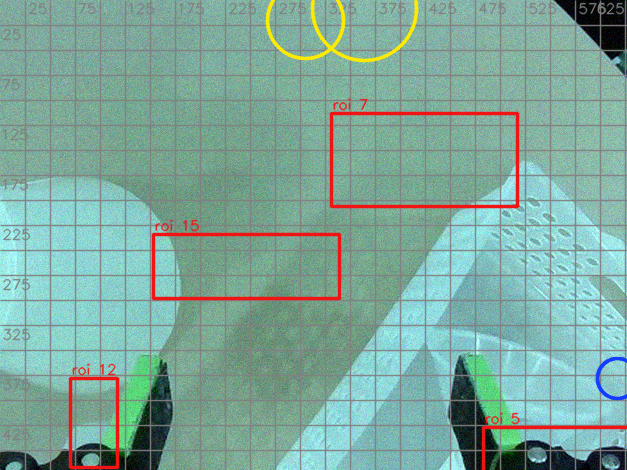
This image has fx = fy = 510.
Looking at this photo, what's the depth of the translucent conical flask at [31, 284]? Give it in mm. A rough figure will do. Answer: roughly 97 millimeters
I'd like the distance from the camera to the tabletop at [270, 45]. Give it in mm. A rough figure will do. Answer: roughly 273 millimeters
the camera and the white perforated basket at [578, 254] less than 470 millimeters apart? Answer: yes
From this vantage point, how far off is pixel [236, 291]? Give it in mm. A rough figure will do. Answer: roughly 256 millimeters
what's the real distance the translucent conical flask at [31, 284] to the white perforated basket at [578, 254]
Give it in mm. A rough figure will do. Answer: roughly 242 millimeters
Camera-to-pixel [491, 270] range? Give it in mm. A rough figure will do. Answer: roughly 286 millimeters
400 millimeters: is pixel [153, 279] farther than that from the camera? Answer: no
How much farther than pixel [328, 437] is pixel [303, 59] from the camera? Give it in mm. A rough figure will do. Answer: roughly 69 millimeters
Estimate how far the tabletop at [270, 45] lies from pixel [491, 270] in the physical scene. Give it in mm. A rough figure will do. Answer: roughly 183 millimeters
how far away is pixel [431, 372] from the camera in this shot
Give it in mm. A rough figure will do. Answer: roughly 272 millimeters
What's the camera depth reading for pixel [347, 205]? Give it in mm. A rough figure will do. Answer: roughly 272 millimeters
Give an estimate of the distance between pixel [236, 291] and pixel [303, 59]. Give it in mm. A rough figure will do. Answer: roughly 134 millimeters
